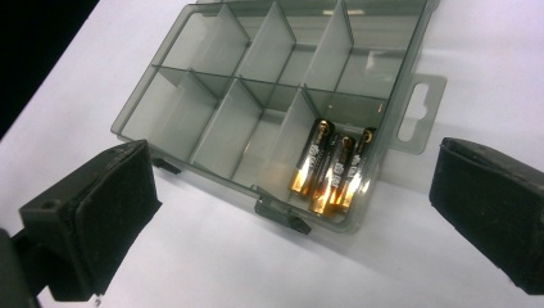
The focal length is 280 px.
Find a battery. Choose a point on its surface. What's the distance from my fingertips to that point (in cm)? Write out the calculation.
Where the fingertips would meet: pixel (293, 170), depth ≈ 11.2 cm
Battery: pixel (308, 164), depth ≈ 17.0 cm
Ahead = object depth − fingertip depth = 17.0 − 11.2 = 5.8 cm
Right of the fingertips ≈ 1.4 cm
Down from the fingertips ≈ 0.0 cm
Straight-line distance = √(ahead² + right² + down²) = √(5.8² + 1.4² + 0.0²) = 6.0 cm
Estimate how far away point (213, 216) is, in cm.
19.8
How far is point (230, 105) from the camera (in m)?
0.18
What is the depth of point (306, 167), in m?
0.17
